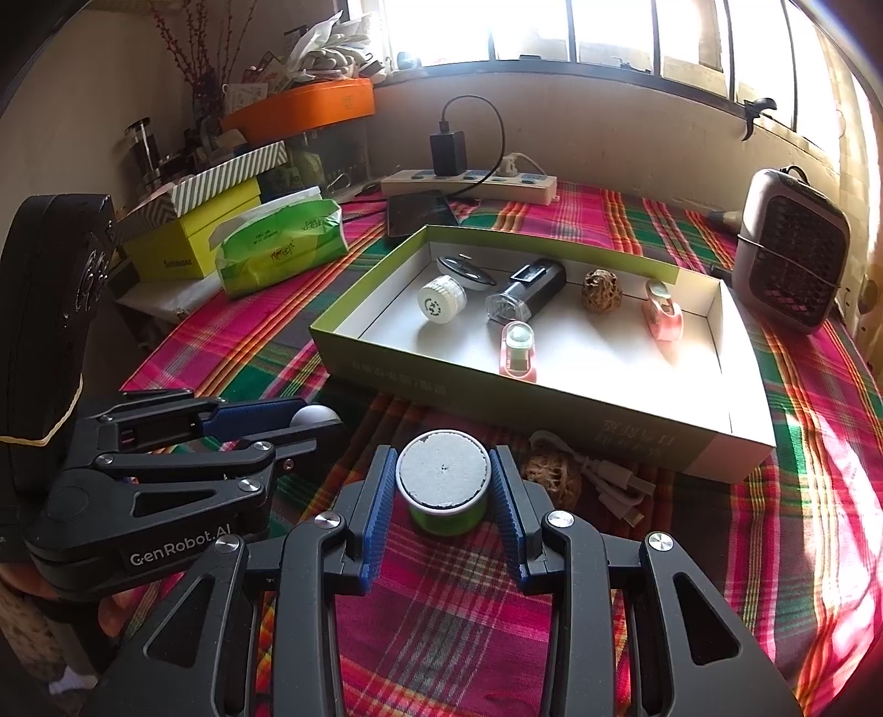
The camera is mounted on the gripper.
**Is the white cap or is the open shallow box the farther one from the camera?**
The white cap is further.

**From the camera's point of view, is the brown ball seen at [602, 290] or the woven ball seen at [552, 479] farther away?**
That's the brown ball.

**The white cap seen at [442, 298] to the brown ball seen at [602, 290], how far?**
0.103 m

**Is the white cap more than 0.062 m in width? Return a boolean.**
False

